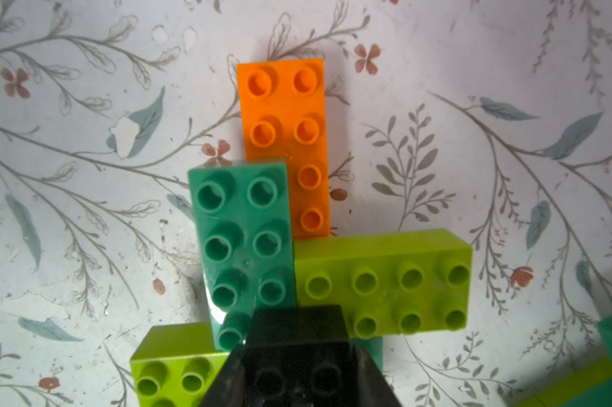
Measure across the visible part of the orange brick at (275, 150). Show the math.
Real size ≈ 3.1 cm
Endpoints: (245, 152), (326, 147)
Size in the image = √((326 - 245)² + (152 - 147)²) = 81 px
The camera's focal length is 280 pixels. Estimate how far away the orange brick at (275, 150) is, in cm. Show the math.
Distance from the camera = focal length × real size / size in the image = 280 × 3.1 / 81 = 10.7 cm
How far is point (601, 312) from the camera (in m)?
0.152
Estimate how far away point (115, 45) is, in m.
0.116
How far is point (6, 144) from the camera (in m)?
0.124
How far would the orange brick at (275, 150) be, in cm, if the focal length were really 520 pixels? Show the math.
Distance from the camera = focal length × real size / size in the image = 520 × 3.1 / 81 = 19.9 cm
